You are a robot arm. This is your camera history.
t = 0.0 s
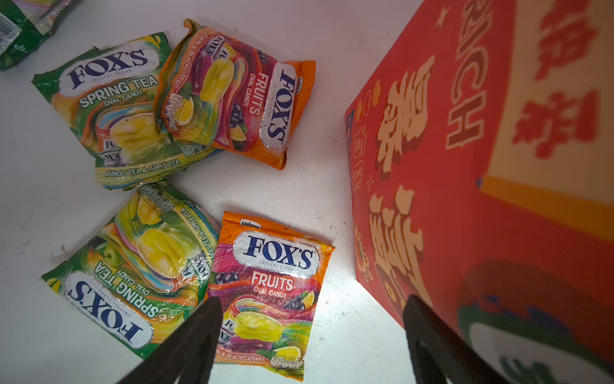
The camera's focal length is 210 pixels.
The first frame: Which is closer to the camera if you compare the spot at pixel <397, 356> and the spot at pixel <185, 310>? spot at pixel <185, 310>
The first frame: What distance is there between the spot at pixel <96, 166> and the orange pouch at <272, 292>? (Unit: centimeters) 21.9
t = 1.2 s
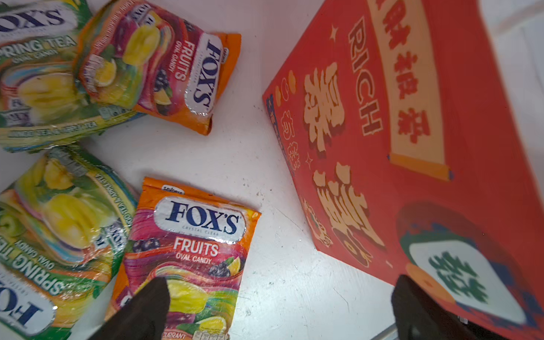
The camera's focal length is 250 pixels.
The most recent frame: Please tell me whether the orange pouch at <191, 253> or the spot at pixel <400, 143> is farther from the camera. orange pouch at <191, 253>
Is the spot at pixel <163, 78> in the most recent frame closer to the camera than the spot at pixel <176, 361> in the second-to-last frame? no
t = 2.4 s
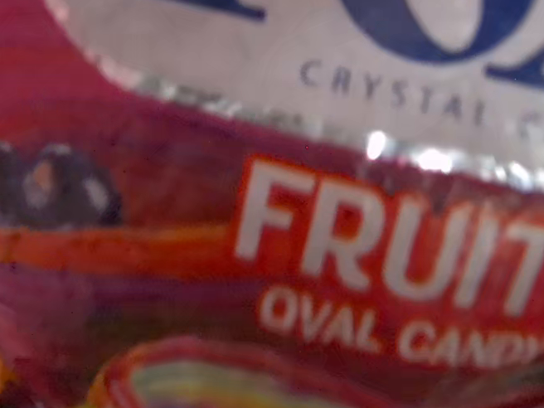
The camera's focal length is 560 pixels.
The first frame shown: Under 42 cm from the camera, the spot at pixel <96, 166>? yes
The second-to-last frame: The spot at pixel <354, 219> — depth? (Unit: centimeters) 18.9
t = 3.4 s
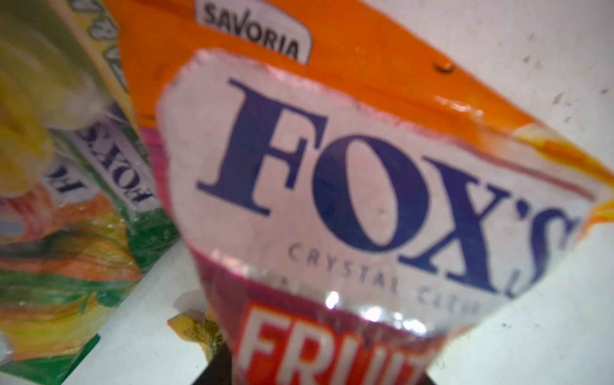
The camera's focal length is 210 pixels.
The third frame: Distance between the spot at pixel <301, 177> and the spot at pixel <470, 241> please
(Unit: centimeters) 2.1
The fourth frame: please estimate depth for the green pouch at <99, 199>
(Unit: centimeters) 6.1
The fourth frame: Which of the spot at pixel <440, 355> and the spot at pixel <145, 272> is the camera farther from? spot at pixel <440, 355>
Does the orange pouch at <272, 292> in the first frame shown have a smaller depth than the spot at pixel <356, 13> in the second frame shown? no
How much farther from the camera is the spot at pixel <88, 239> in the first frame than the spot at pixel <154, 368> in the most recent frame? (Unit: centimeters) 12.9
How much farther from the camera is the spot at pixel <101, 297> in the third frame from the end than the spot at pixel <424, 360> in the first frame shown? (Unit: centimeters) 19.8
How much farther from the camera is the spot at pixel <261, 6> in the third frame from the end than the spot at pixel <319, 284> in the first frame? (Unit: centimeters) 9.4
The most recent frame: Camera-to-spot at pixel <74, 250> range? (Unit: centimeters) 6.6
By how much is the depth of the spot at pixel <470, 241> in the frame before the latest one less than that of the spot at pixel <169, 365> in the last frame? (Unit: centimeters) 4.6
